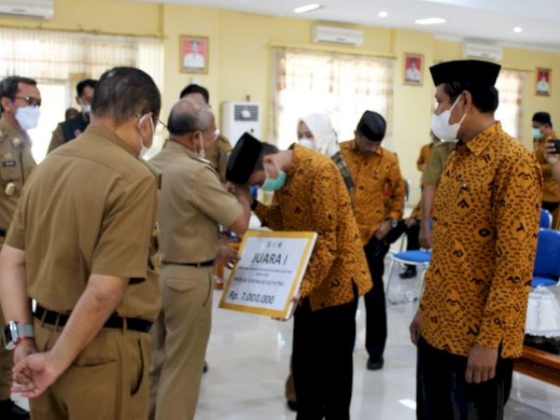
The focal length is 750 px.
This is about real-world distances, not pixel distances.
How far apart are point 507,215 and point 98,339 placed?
121cm

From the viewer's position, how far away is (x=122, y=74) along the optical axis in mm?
2062

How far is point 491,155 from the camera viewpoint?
2.25 meters

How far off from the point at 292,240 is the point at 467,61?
1050 millimetres

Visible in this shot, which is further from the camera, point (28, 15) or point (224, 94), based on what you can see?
point (224, 94)

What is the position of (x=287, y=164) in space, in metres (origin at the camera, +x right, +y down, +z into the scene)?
(0.03, -0.18, 3.01)

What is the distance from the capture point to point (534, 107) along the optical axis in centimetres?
1550

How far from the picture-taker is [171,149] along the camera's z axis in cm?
315

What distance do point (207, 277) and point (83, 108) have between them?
2721 mm

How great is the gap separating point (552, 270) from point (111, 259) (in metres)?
4.04

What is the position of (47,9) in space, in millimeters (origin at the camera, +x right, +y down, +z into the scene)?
(-3166, -2724, 10303)

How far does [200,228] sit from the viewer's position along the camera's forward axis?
123 inches

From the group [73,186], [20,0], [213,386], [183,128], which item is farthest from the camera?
[20,0]

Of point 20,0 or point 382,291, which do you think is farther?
point 20,0

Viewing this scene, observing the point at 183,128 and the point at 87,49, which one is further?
the point at 87,49

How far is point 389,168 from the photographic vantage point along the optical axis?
185 inches

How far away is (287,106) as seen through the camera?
41.8 feet

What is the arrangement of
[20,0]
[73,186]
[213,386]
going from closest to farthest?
[73,186] < [213,386] < [20,0]

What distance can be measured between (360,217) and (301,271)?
178 centimetres

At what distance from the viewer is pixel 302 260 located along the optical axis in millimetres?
2909

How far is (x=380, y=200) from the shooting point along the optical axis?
470 cm

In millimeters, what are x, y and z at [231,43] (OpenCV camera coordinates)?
(-781, -2659, 11993)

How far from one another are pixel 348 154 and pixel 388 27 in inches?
365
